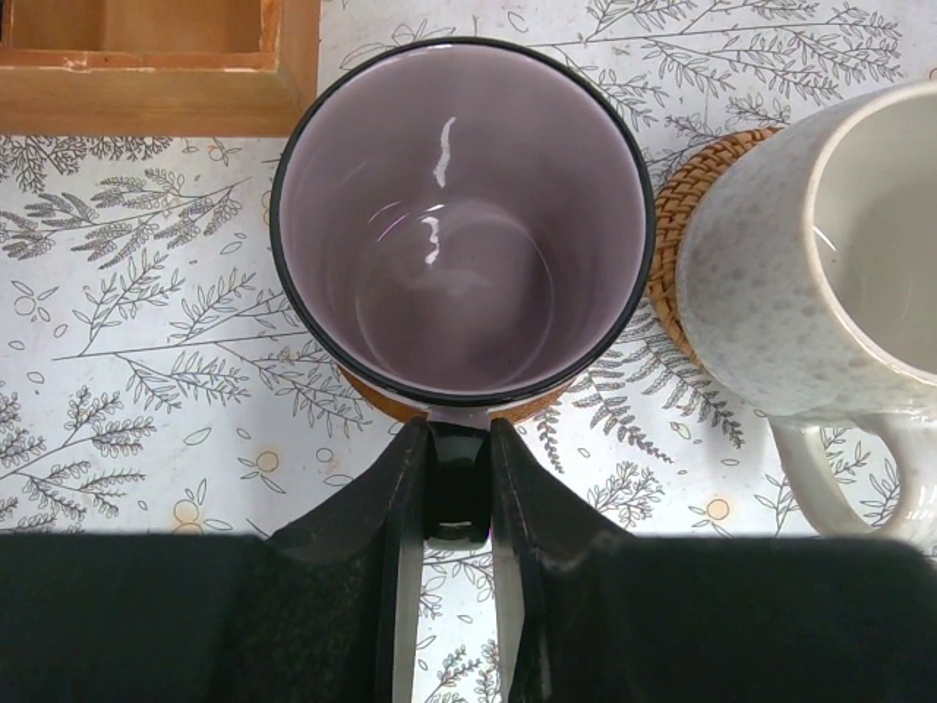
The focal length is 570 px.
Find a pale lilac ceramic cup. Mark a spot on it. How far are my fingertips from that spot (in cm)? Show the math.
Where the fingertips would meet: pixel (457, 430), depth ~ 14.9 cm
Pale lilac ceramic cup: pixel (461, 220), depth ~ 18.0 cm
Forward = object depth - fingertip depth = 18.0 - 14.9 = 3.1 cm
Right of the fingertips ~ 0.1 cm
Down from the fingertips ~ -6.3 cm
Total distance = sqrt(forward**2 + right**2 + down**2) = sqrt(3.1**2 + 0.1**2 + (-6.3)**2) = 7.0 cm
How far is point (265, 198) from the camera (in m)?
0.23
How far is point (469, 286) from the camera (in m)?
0.18
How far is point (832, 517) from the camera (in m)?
0.17
